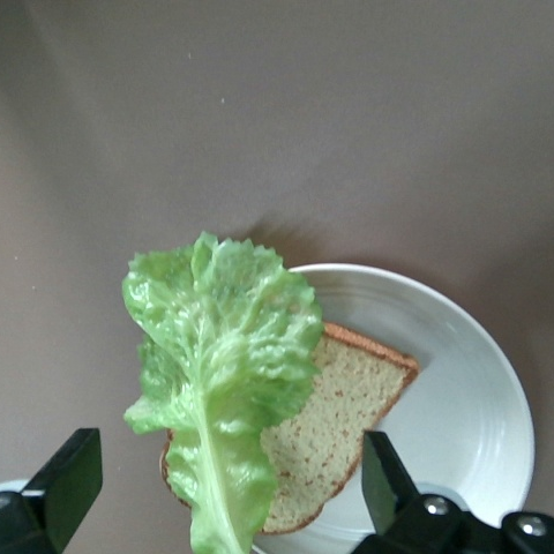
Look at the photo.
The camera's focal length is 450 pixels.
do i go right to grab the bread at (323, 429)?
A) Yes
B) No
A)
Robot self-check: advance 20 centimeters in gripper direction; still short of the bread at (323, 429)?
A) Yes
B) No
B)
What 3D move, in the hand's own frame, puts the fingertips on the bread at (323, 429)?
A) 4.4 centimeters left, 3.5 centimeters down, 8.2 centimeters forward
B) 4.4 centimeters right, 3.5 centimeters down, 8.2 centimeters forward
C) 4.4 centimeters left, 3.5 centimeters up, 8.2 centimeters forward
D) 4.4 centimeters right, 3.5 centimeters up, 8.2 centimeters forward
B)
